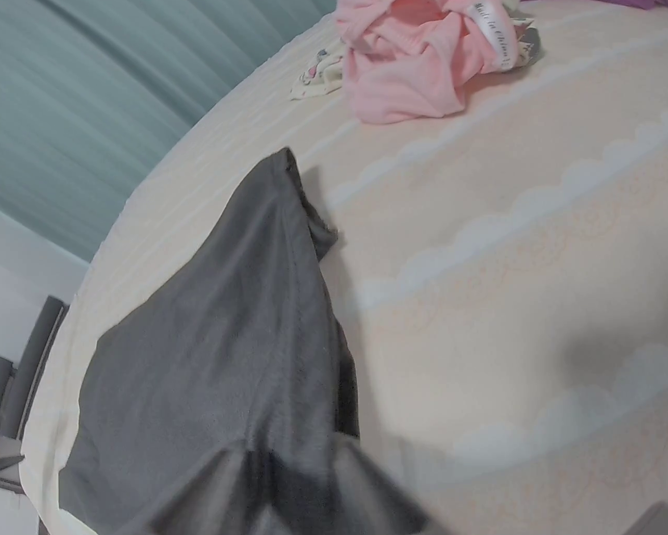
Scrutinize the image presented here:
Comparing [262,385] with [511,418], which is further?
[262,385]

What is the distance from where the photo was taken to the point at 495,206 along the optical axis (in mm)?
115

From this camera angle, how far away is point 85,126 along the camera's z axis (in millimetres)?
1122

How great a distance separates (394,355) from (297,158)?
198 millimetres

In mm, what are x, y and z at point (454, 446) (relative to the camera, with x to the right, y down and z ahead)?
(41, 55, 74)

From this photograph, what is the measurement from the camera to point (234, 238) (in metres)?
0.20

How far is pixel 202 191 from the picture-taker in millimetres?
356

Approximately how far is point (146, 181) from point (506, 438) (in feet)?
4.43

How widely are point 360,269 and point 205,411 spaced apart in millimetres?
121

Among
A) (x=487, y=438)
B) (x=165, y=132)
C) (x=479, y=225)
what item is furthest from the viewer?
(x=165, y=132)

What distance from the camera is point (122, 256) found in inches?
19.33

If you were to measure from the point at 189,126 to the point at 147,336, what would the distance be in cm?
154.8

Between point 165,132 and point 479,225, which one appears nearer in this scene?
point 479,225

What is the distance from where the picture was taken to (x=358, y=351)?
0.11 m

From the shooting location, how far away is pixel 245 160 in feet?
1.05

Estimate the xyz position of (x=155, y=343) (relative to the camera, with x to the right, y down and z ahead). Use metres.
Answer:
(-0.156, 0.065, 0.197)

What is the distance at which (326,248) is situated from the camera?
0.16m

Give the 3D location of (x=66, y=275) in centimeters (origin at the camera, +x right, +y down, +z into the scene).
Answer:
(-224.2, -0.4, 159.4)

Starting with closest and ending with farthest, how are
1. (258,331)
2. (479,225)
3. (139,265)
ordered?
(479,225)
(258,331)
(139,265)

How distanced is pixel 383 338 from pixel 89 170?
2156mm

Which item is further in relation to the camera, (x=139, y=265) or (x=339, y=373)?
(x=139, y=265)

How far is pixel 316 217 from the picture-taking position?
171 millimetres

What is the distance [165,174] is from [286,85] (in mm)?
532
